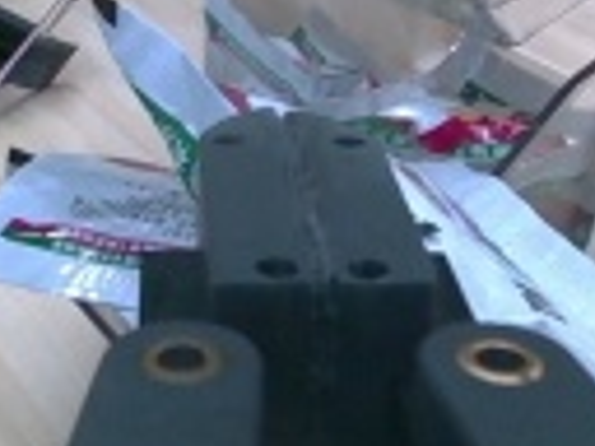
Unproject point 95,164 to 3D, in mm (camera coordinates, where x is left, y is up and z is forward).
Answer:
(51, 15, 251)

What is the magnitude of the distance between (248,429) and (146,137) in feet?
1.023

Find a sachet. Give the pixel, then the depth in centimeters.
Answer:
[81, 211], 22.7 centimeters

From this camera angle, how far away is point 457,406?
0.226ft

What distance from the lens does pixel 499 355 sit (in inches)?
2.99

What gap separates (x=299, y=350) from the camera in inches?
3.28

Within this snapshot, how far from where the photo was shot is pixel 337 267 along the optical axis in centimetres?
8.4

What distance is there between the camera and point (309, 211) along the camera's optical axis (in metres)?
0.093

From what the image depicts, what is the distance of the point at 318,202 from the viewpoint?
0.095 meters

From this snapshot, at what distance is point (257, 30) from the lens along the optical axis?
0.274m

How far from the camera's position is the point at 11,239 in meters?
0.219

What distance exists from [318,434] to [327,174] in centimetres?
2.8

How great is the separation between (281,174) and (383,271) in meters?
0.020

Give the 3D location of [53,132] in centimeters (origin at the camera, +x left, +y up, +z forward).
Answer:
(9.3, 3.4, 37.5)
